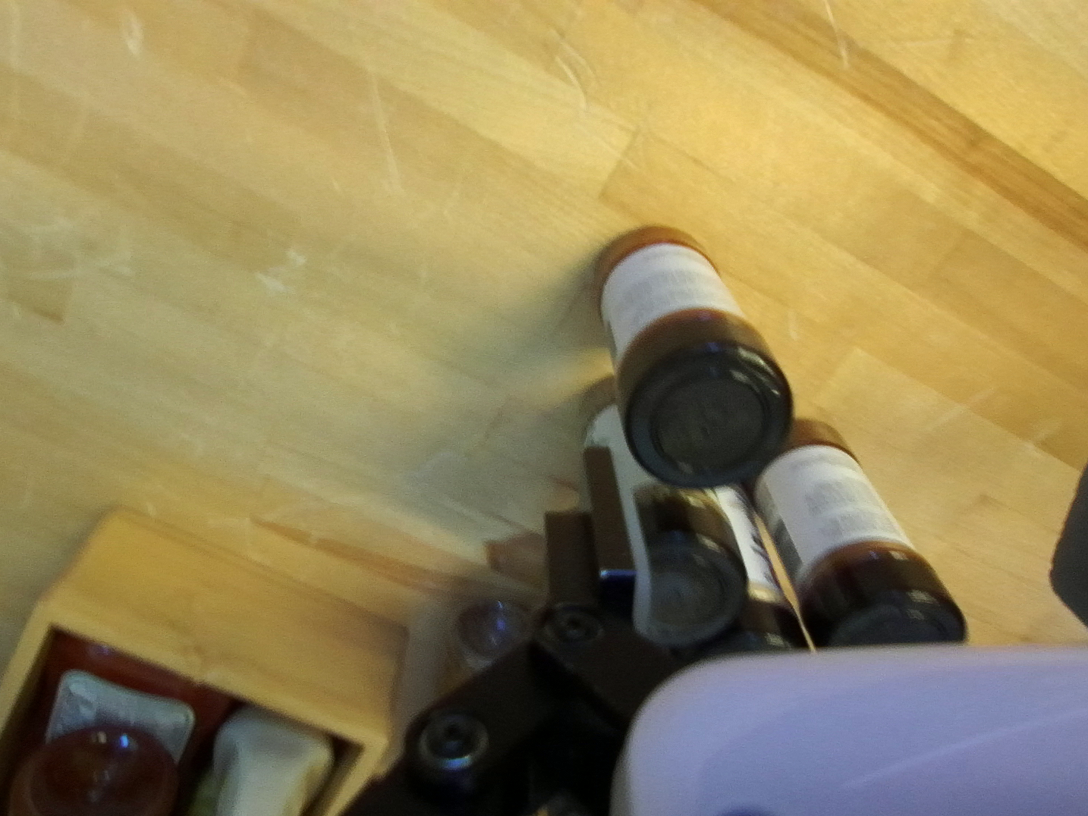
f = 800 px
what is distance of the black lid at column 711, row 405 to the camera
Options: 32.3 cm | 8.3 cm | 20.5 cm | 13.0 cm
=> 20.5 cm
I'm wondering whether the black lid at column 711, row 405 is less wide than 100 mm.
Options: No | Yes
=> Yes
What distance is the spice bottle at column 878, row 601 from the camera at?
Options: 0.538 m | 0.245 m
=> 0.245 m
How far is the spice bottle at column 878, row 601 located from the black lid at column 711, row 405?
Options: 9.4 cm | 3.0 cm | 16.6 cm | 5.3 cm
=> 9.4 cm
